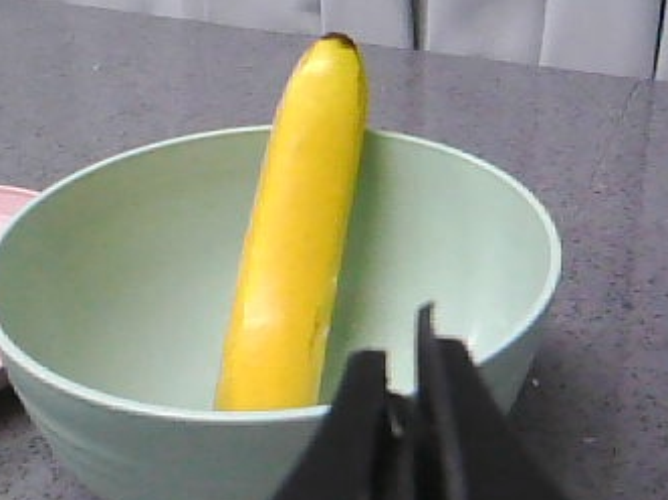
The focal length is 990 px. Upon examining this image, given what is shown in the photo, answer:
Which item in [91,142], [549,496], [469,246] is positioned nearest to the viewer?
[549,496]

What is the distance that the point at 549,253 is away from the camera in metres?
0.342

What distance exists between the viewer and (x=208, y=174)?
0.438m

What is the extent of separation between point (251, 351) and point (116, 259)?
0.080 m

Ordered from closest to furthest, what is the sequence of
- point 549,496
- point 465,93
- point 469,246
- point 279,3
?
1. point 549,496
2. point 469,246
3. point 465,93
4. point 279,3

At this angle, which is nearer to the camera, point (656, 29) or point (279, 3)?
point (656, 29)

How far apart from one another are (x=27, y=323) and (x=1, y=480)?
7.3 cm

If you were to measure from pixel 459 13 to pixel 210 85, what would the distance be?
212 millimetres

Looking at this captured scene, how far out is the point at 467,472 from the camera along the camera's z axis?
0.282 ft

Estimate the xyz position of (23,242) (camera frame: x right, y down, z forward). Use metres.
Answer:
(-0.113, -0.003, 0.372)

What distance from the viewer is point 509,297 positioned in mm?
379

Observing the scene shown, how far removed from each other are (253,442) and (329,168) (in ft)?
0.500

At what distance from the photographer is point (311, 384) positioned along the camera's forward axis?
38.3 centimetres

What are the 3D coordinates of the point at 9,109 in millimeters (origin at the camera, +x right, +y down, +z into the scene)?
(-231, -101, 719)

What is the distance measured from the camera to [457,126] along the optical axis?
26.88 inches

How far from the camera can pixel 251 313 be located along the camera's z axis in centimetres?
38.3

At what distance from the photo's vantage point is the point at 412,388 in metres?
0.102

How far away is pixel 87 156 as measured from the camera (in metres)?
0.649

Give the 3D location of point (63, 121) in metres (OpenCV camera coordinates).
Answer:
(-0.188, -0.090, 0.700)

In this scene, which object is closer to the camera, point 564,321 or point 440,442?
point 440,442

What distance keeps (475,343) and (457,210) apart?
0.055 m

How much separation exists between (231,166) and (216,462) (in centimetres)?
18.3

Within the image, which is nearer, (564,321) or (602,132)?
(564,321)
